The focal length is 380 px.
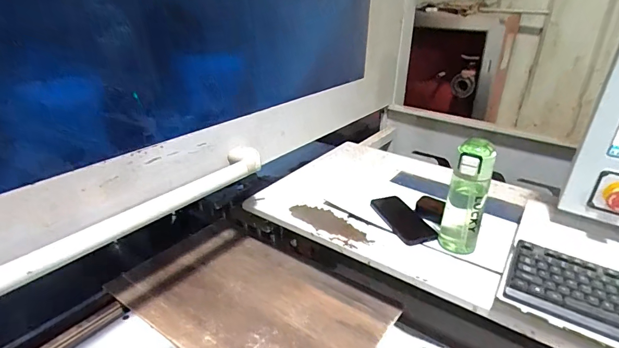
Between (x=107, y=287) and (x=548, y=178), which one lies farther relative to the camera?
(x=548, y=178)

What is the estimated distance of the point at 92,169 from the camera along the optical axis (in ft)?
2.038

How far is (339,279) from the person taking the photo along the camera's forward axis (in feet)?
2.884

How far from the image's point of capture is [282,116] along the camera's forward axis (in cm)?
98.7

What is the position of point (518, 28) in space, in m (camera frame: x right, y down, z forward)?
(0.750, -0.522, 1.347)

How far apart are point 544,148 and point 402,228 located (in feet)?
1.922

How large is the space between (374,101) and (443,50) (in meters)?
0.498

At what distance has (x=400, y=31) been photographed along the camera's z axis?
1183 mm

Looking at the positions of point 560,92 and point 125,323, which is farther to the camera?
point 560,92

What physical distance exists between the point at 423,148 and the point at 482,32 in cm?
48.2

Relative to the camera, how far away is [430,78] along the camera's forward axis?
5.624ft

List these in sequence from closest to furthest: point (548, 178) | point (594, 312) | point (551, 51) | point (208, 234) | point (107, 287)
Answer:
point (594, 312)
point (107, 287)
point (208, 234)
point (548, 178)
point (551, 51)

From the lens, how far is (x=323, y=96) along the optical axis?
108.7 centimetres

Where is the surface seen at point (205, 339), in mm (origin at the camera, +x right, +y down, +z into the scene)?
(-198, 316, 717)

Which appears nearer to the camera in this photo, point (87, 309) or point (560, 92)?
point (87, 309)

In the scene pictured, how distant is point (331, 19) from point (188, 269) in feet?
2.224

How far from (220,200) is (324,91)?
49.5cm

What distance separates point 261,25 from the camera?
0.626 metres

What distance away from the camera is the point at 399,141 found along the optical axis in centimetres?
137.3

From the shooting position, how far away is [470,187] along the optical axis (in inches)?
27.52

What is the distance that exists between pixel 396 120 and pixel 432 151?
0.175 m

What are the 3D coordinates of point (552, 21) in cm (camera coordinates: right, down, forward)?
(85.4, -53.8, 132.3)

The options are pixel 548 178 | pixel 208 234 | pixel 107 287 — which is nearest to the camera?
pixel 107 287
